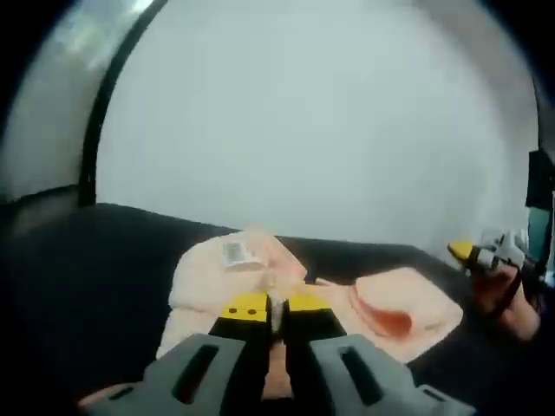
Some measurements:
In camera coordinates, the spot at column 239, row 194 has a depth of 18.9 in.
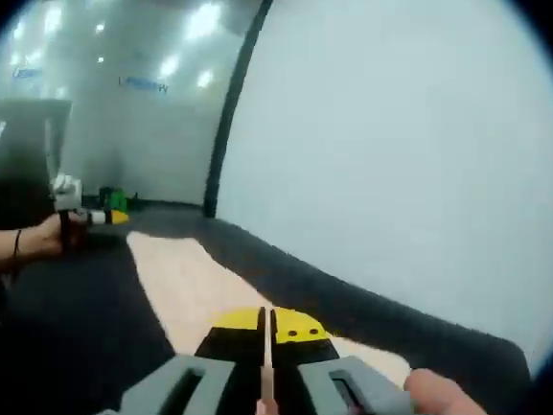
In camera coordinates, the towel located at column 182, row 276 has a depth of 12.6 in.
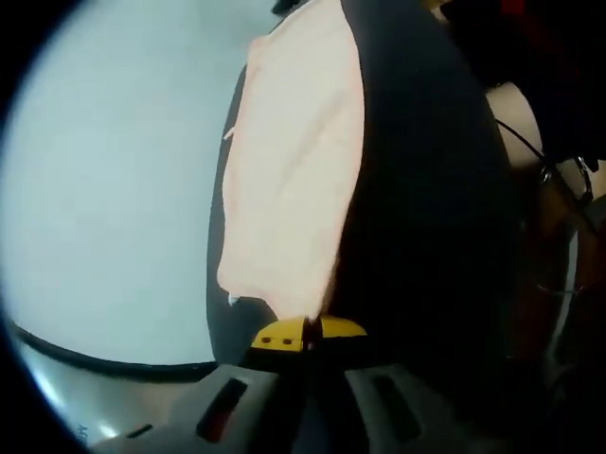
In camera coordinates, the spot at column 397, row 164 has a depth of 4.9 in.
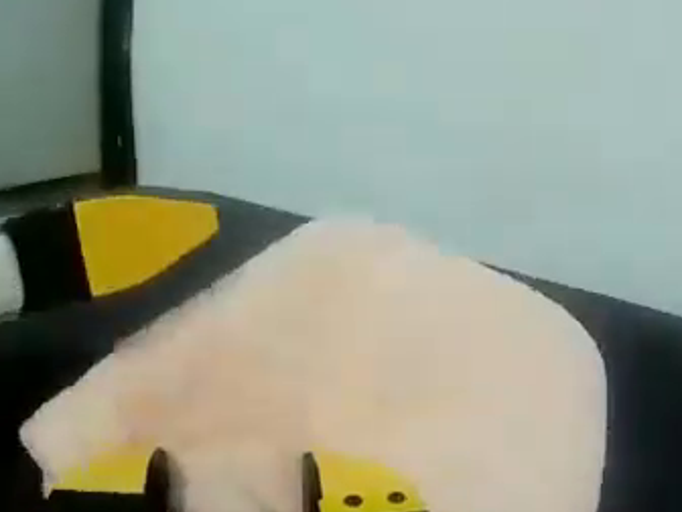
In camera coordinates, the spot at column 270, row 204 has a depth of 23.4 in.
